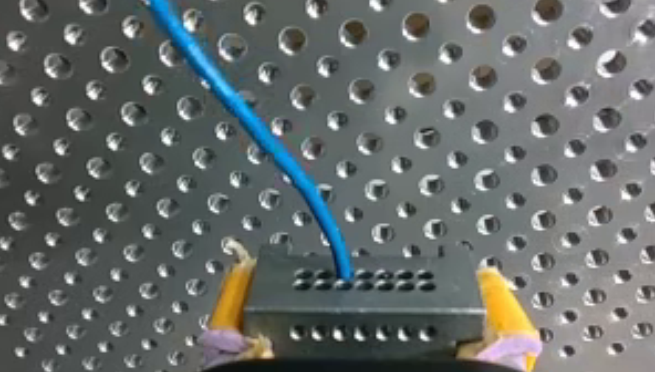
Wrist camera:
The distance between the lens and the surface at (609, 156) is 22.9 centimetres.
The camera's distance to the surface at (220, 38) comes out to 21.9 centimetres.
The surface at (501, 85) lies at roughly 21.9 centimetres from the camera.
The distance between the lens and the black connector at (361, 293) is 11.6 centimetres.
